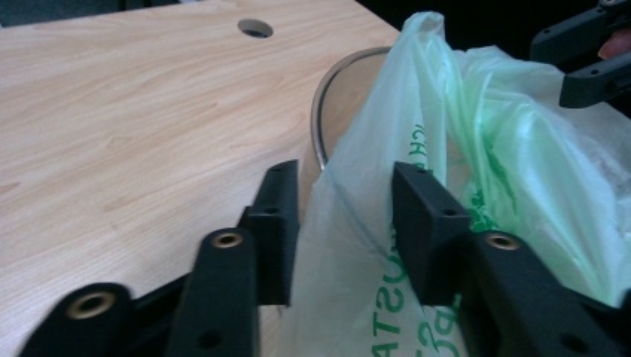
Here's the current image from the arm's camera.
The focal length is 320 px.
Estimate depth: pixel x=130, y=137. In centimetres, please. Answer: 28.6 cm.
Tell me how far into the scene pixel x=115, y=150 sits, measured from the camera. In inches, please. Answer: 10.8 in.
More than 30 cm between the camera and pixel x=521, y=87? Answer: No.
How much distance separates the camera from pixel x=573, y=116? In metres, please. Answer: 0.181 m.
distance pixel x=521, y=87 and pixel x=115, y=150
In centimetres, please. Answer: 30.5 cm.
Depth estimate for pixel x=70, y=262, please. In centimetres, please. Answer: 21.4 cm.
